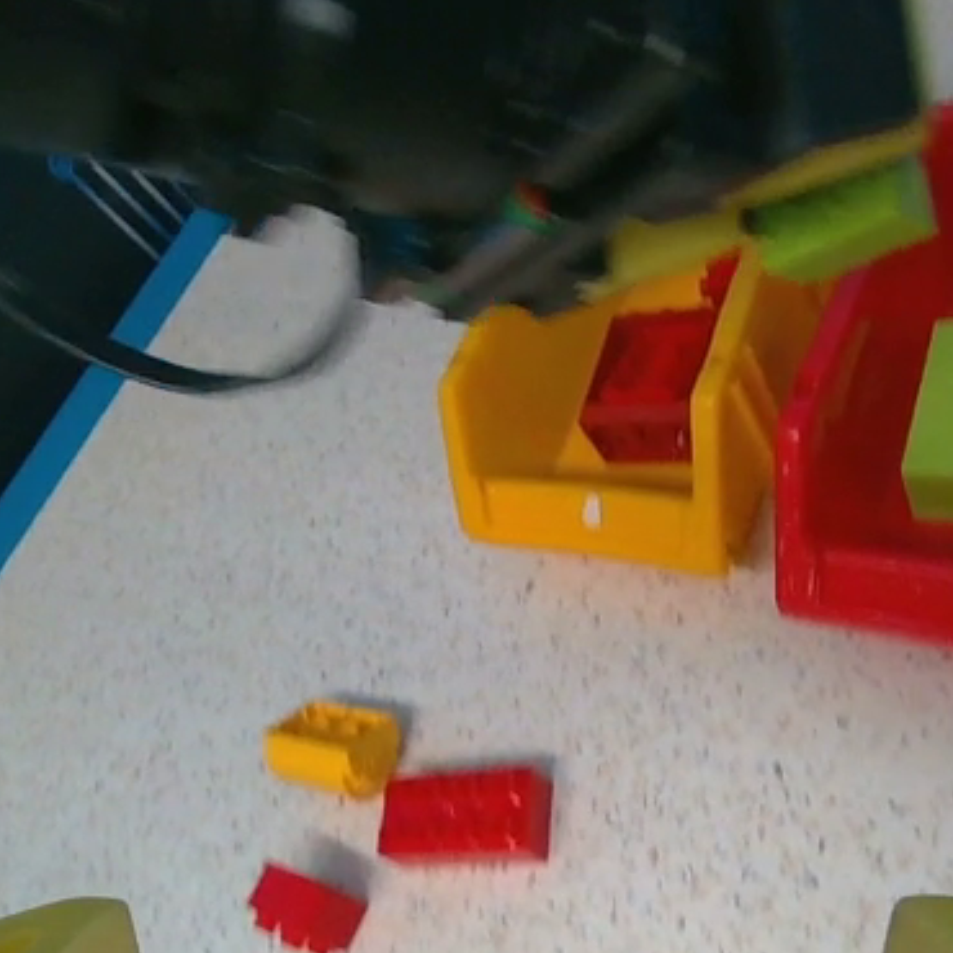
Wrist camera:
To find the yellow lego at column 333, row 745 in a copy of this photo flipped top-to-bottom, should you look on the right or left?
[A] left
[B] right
[A]
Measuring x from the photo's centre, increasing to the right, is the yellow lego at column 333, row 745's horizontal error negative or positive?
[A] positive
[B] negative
[B]
